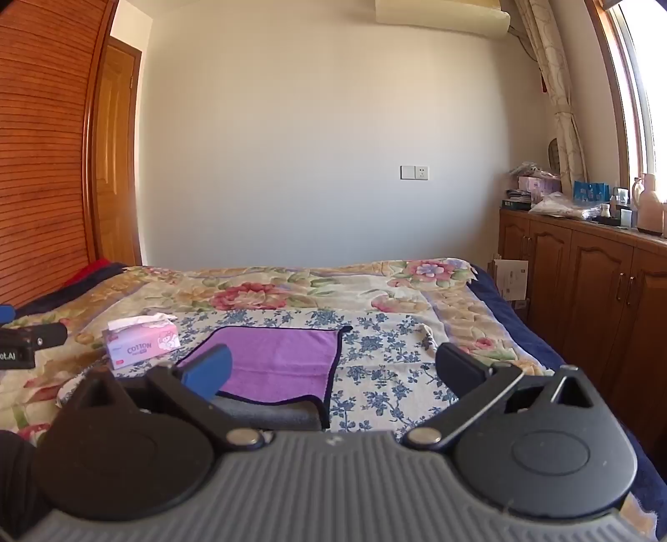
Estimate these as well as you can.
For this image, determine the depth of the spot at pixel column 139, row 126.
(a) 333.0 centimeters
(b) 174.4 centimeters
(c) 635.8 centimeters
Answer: (b) 174.4 centimeters
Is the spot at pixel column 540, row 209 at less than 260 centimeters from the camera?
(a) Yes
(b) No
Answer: (a) Yes
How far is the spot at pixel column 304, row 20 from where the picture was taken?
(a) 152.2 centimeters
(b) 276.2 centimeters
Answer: (a) 152.2 centimeters
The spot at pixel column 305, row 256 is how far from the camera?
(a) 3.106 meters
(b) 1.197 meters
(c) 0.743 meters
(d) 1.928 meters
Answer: (d) 1.928 meters
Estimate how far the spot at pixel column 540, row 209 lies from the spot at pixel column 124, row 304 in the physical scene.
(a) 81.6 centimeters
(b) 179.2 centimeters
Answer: (b) 179.2 centimeters
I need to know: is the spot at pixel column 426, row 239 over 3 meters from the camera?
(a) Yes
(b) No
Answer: (b) No
